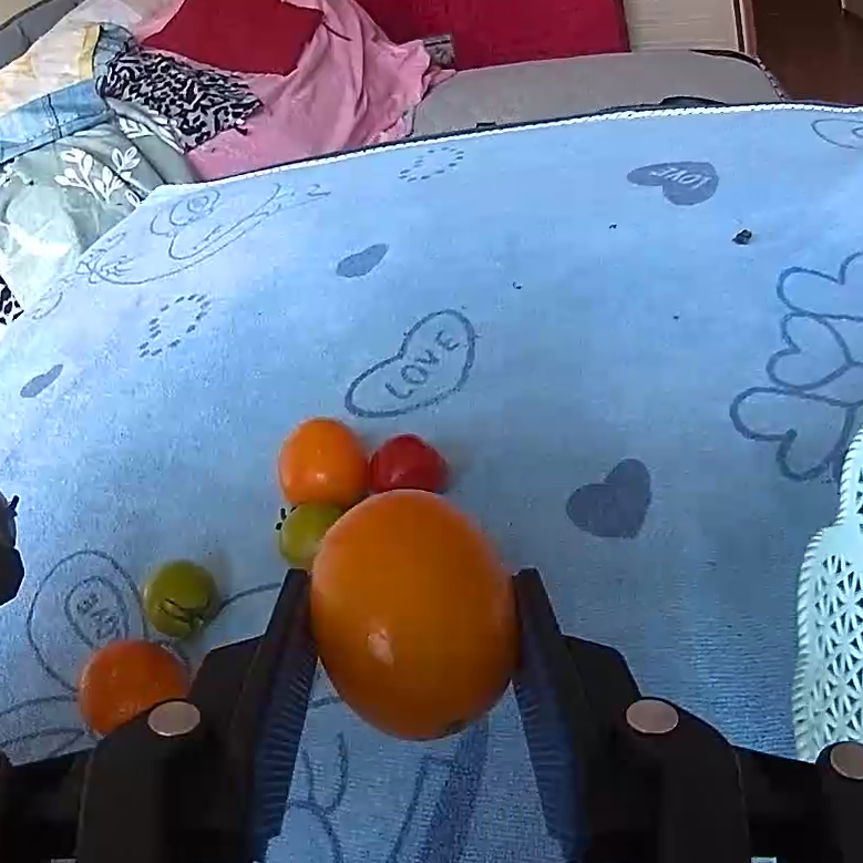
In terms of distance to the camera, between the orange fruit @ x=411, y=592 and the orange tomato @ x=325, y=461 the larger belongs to the orange tomato.
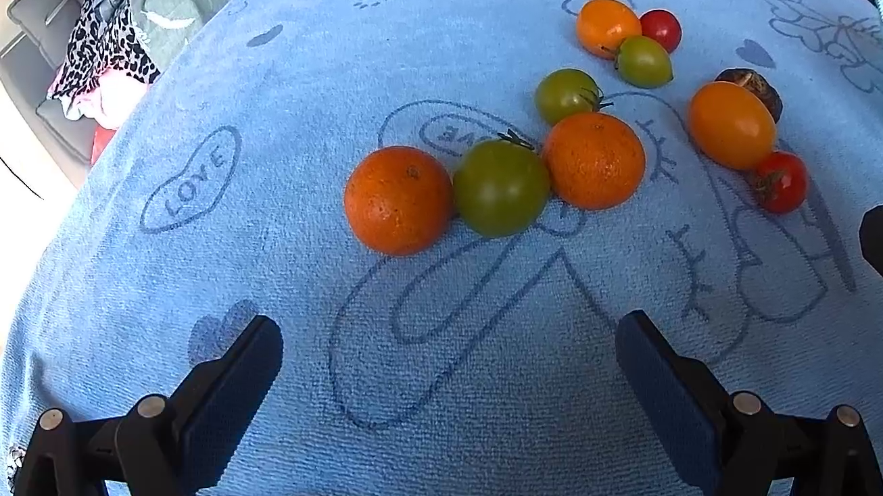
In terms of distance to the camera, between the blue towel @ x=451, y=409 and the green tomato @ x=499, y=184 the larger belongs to the green tomato.
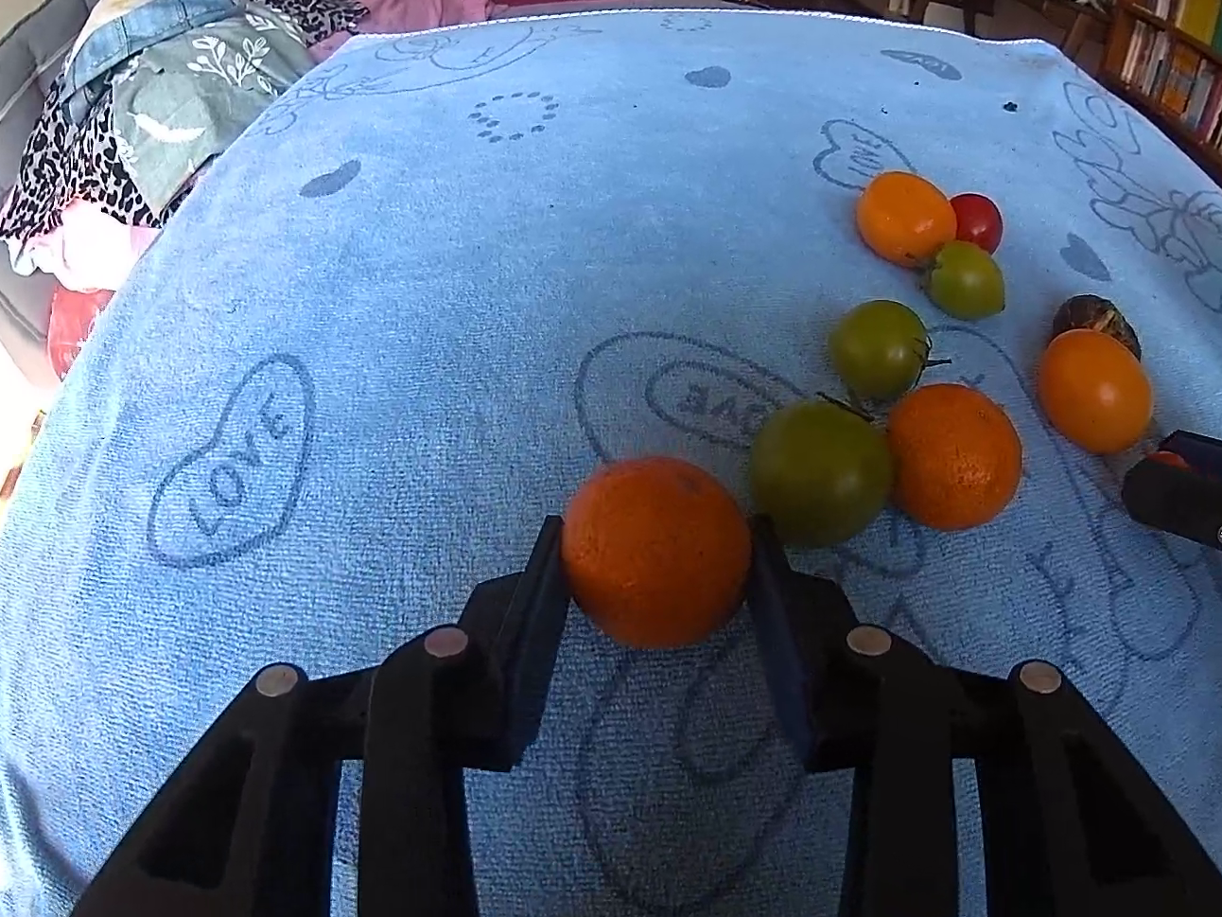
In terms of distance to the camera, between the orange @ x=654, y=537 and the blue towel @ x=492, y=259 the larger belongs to the blue towel.
